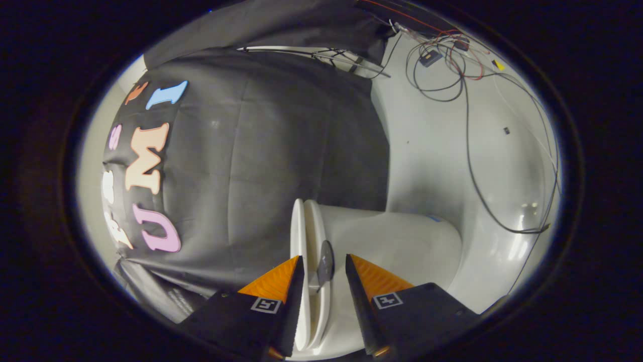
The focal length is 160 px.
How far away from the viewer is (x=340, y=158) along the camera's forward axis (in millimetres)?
532

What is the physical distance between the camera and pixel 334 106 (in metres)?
0.510

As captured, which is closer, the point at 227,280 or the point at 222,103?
the point at 222,103

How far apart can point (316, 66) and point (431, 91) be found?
44.5cm

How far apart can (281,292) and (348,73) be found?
32.00 inches

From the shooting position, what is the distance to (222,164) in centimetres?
47.1

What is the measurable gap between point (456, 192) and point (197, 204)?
81.5cm

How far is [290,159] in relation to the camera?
505 mm

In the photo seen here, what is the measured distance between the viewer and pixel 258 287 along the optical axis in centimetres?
8.2

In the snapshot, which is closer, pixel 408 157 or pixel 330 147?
pixel 408 157

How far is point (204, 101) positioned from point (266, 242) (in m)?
0.678

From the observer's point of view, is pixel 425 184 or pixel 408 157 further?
pixel 408 157

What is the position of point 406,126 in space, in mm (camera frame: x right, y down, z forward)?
(256, -209, 439)

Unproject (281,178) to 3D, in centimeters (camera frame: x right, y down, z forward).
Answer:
(-14.4, -2.3, 51.1)

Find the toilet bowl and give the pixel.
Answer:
(402, 242)

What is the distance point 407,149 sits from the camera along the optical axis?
1.447 feet

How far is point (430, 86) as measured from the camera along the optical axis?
29.7cm

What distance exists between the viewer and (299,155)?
50.9 centimetres
